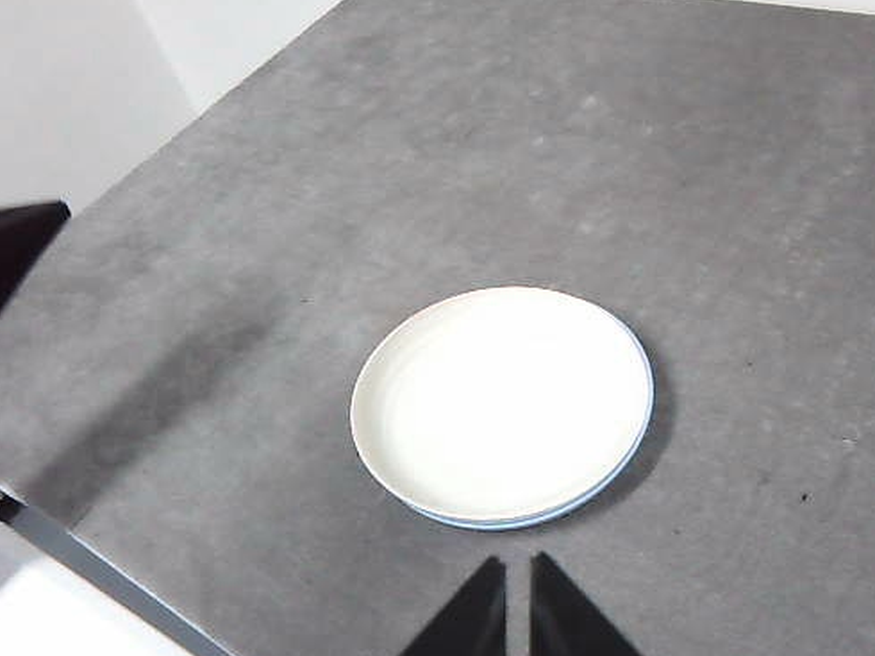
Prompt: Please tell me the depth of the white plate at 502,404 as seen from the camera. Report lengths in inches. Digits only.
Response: 22.2

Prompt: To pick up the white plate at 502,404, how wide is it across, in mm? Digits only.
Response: 209

